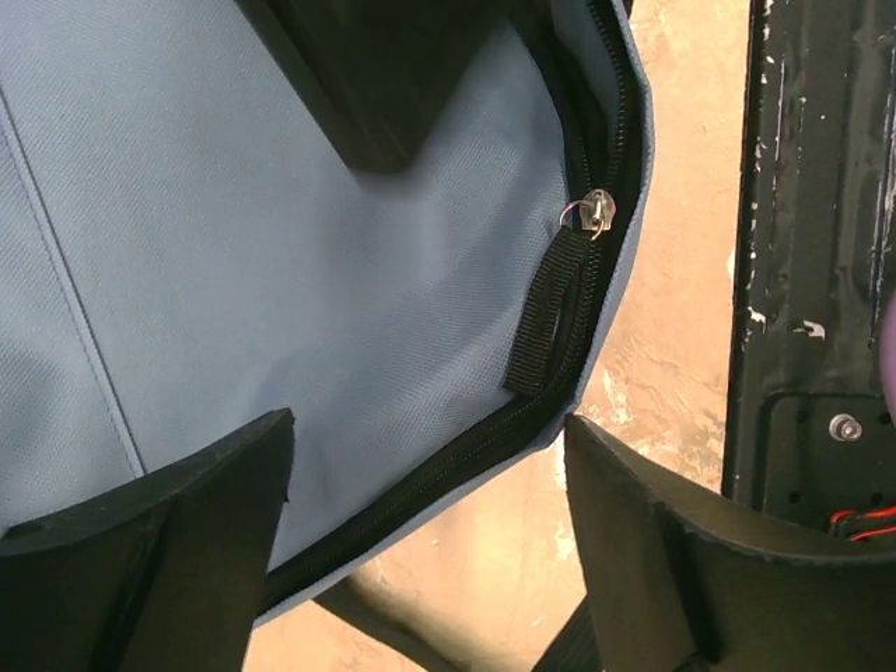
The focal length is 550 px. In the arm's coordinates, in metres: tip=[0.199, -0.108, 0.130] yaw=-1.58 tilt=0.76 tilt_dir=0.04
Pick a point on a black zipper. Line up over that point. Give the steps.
Black zipper: at (514, 426)
Spot straight below the gripper: (430, 419)
Error right in the image ≈ 0.024 m
Error up in the image ≈ -0.001 m
Image right, in the arm's axes = (cos(yaw), sin(yaw)) = (cos(-1.58), sin(-1.58)) = (-0.009, -1.000)
Image up, in the arm's axes = (-sin(yaw), cos(yaw)) = (1.000, -0.009)
Move = error right * image right + error up * image up = 0.024 * (-0.009, -1.000) + (-0.001) * (1.000, -0.009) = (-0.001, -0.024) m
New position = tip + move = (0.199, -0.108) + (-0.001, -0.024) = (0.198, -0.132) m
Length of the move = sqrt((-0.001)^2 + (-0.024)^2) = 0.024 m
Already lined up (within 0.02 m)? 0.024 >= 0.02, so no
